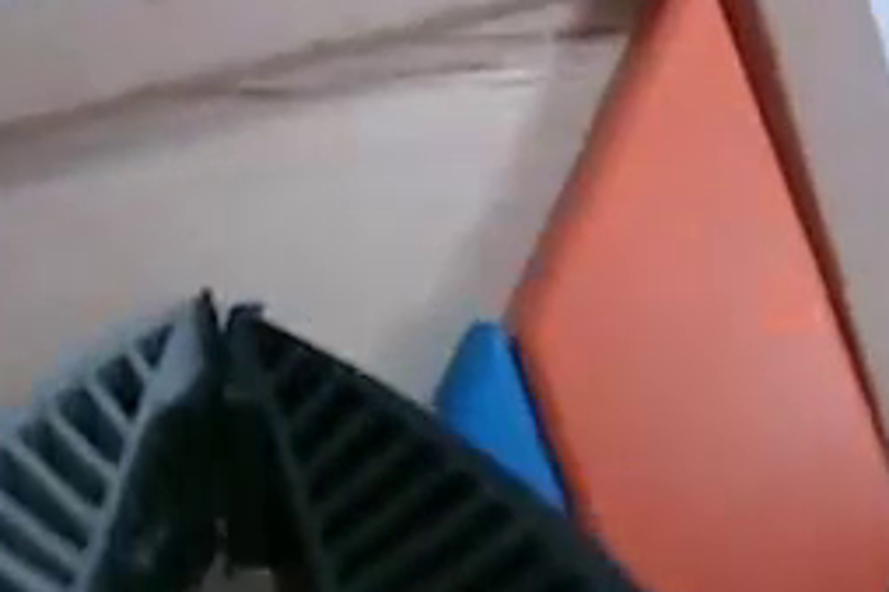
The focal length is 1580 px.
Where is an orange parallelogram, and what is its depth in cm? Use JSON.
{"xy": [715, 352], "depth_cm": 12.3}
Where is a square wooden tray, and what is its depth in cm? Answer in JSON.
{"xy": [68, 54], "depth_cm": 12.5}
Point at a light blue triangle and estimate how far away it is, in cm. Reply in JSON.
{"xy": [495, 408], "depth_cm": 12.1}
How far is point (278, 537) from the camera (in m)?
0.106
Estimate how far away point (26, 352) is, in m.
0.126
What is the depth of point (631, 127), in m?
0.126
